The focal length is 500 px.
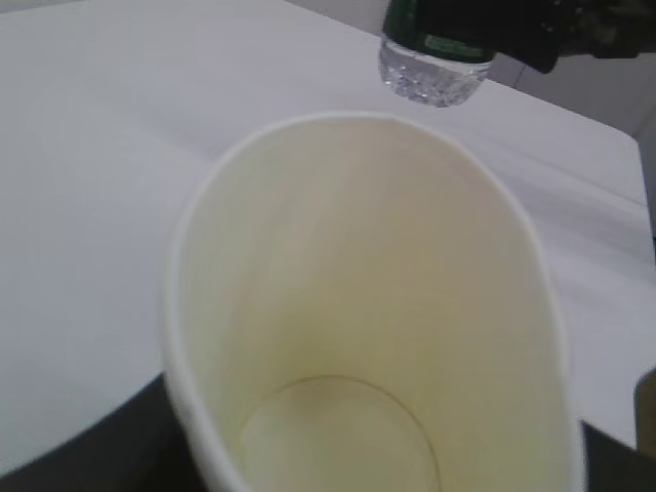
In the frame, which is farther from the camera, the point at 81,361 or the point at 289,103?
the point at 289,103

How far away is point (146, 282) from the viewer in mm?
250

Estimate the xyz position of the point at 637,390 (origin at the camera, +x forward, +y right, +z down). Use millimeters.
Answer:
(271, 165, 86)

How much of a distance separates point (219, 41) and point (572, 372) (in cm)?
44.5

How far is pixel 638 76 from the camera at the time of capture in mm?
1212

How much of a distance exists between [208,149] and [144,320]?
0.161 meters

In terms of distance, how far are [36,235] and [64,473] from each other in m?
0.226

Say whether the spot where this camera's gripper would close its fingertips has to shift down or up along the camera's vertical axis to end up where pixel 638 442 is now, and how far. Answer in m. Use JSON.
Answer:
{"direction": "down", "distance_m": 0.071}

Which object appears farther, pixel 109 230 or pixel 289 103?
pixel 289 103

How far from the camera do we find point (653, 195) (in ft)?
5.048

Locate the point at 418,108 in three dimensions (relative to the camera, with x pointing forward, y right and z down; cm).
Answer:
(51.1, 9.2, -12.3)

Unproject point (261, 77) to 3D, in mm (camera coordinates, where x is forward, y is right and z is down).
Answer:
(478, -63, -144)

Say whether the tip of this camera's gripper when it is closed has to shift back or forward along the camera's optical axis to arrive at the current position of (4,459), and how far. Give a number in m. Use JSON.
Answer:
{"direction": "forward", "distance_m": 0.054}

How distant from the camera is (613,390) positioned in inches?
10.57

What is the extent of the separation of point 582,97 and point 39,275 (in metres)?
1.279

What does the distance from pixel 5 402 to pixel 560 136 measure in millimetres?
532

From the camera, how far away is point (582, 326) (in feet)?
0.994

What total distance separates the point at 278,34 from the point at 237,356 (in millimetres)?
539

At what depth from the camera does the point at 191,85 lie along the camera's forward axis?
43.0 centimetres

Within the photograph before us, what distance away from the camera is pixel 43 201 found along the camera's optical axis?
27.8 centimetres

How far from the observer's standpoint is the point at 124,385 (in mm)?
206

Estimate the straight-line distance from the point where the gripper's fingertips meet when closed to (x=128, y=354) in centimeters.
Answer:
13.3

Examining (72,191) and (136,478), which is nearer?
(136,478)

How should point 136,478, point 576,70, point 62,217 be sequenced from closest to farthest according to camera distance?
point 136,478, point 62,217, point 576,70

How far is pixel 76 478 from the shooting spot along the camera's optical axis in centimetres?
6.3

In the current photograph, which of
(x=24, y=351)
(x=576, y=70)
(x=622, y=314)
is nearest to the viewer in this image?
(x=24, y=351)

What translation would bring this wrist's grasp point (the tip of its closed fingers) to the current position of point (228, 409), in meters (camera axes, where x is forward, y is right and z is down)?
(-0.018, -0.023, 0.005)
